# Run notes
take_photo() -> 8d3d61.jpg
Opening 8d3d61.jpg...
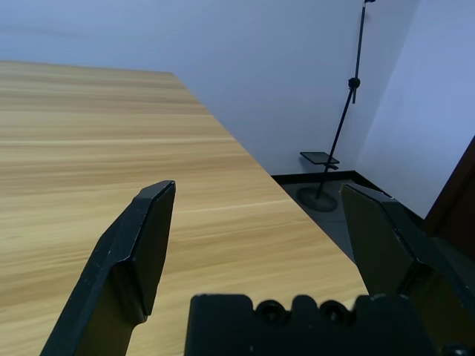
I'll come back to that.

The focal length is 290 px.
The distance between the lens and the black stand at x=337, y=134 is 1.8 meters.
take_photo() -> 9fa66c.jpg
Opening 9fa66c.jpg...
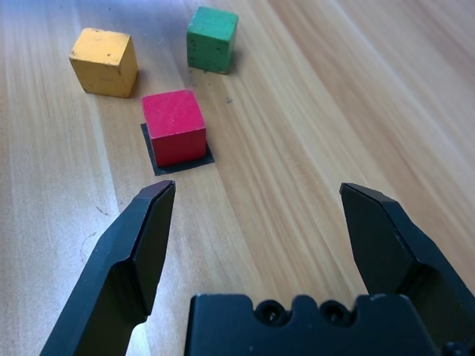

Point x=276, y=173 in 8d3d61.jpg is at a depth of 1.8 meters.
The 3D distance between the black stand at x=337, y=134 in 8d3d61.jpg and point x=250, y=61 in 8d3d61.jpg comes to 0.8 meters.
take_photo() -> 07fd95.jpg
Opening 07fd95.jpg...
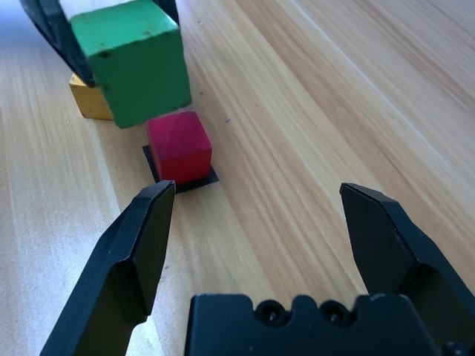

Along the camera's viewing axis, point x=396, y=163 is 0.3 meters out.
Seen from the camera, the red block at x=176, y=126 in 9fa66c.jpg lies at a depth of 0.2 meters.
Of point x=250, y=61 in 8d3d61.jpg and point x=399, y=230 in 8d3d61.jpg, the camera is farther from point x=250, y=61 in 8d3d61.jpg.
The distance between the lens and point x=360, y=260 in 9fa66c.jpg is 0.1 meters.
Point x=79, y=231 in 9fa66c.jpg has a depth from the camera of 0.2 meters.
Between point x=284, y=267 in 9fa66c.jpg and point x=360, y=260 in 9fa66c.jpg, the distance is 0.1 meters.
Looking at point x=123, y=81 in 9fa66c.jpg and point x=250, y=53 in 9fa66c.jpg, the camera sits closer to point x=123, y=81 in 9fa66c.jpg.
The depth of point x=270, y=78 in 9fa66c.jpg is 0.3 meters.
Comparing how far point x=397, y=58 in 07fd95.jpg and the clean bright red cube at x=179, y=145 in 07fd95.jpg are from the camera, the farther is point x=397, y=58 in 07fd95.jpg.
